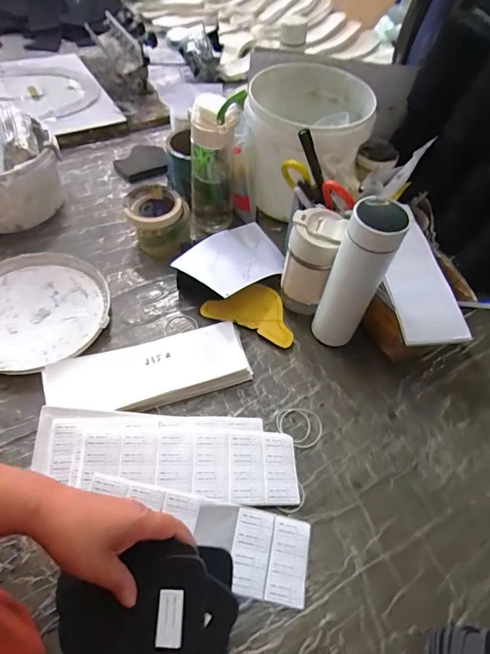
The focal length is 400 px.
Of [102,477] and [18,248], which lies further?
[18,248]

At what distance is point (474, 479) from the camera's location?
512 mm

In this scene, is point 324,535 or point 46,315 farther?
point 46,315

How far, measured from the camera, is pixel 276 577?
1.415 ft

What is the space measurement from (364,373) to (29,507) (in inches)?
17.50

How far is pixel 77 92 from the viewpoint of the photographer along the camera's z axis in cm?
93.2

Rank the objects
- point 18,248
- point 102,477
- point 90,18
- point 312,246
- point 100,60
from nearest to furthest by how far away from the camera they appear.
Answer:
point 102,477
point 312,246
point 18,248
point 100,60
point 90,18

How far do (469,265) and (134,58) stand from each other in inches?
32.77

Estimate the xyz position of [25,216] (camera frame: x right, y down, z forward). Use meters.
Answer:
(-0.376, -0.189, 0.692)

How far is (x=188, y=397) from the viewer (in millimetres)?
547

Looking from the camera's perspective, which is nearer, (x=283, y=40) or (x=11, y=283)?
(x=11, y=283)

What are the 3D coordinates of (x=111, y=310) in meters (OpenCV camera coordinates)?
(-0.205, -0.026, 0.619)

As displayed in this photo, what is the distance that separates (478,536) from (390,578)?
122 mm

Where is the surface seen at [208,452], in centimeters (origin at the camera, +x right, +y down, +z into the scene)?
(-4.4, 15.0, 48.4)

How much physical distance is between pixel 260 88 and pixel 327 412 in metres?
0.574

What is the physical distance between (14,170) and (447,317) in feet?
2.197

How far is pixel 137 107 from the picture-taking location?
36.88 inches

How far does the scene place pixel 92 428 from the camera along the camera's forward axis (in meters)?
0.488

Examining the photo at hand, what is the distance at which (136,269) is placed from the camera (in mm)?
673

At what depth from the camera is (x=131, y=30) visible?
0.971 metres

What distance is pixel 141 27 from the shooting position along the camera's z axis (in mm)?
887

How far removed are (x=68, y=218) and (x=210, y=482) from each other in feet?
1.761

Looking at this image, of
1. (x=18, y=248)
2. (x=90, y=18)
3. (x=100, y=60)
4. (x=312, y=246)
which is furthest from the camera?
(x=90, y=18)
